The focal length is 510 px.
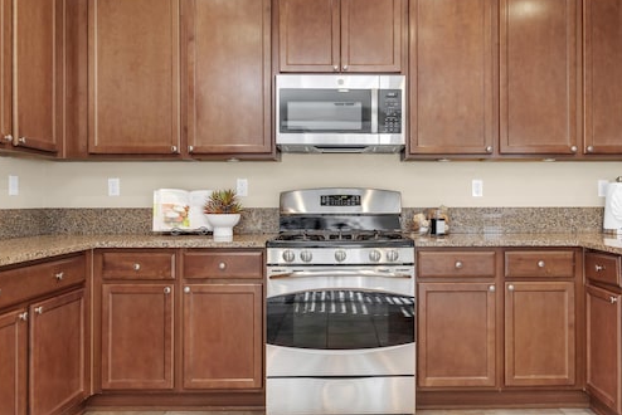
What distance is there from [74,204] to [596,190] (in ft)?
11.1

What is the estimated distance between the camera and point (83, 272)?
2.74 meters

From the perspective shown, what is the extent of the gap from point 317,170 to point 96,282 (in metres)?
1.44

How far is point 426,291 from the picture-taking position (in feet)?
8.86

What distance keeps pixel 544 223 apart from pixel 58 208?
315cm

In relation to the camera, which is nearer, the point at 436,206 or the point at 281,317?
the point at 281,317

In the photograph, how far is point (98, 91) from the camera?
2.99 metres

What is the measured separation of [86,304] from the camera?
2.76 metres

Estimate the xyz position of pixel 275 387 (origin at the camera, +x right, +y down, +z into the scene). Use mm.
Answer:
(-183, 941, 2687)

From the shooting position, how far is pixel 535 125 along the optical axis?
2.89m

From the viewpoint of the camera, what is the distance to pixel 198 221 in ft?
10.4

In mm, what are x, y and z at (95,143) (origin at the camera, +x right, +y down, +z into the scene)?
(-1249, -372, 3018)

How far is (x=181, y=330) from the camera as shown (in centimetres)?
277

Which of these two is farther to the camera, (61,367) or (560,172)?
(560,172)

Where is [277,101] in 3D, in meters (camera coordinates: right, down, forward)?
(-0.19, -0.62, 2.92)

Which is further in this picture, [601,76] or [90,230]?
[90,230]

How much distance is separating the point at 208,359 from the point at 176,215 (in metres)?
0.90

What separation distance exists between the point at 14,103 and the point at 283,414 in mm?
2054

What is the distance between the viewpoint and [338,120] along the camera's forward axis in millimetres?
2914

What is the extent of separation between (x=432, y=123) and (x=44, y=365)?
2321 mm

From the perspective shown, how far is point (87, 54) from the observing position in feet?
9.82
